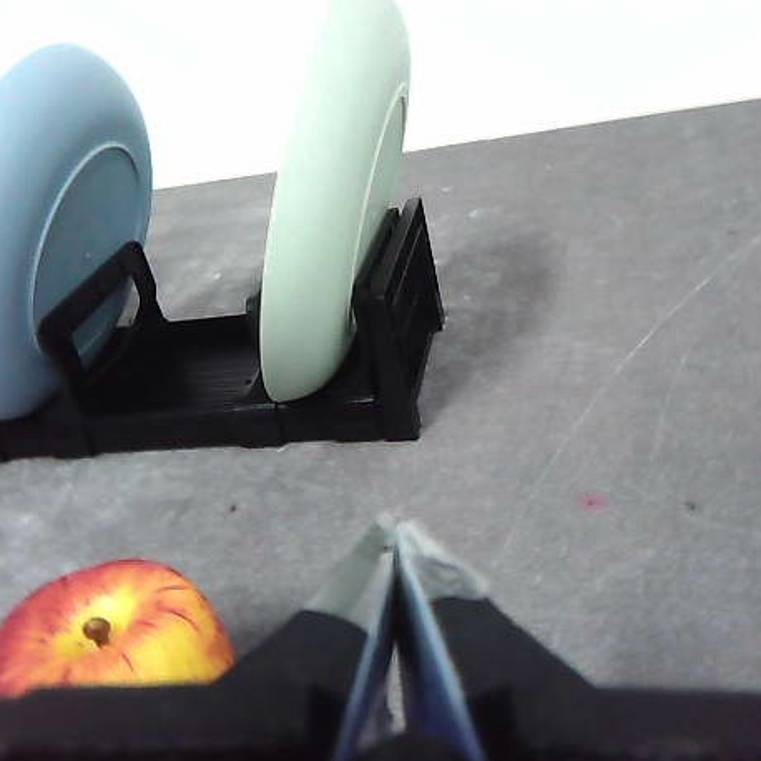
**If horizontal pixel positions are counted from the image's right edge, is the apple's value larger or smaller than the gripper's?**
Larger

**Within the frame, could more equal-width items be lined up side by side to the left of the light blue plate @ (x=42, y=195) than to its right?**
No

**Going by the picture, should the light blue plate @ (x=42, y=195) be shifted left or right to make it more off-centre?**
Left

